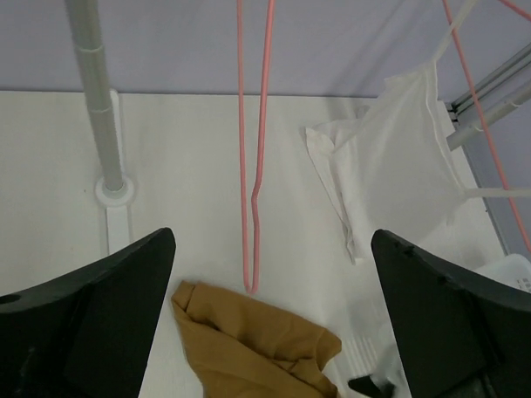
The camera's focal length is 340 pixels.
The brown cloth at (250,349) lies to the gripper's left.
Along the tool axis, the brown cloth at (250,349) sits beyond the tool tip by 6 centimetres.
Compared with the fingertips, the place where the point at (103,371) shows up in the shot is lower.
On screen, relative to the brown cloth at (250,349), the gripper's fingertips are higher.
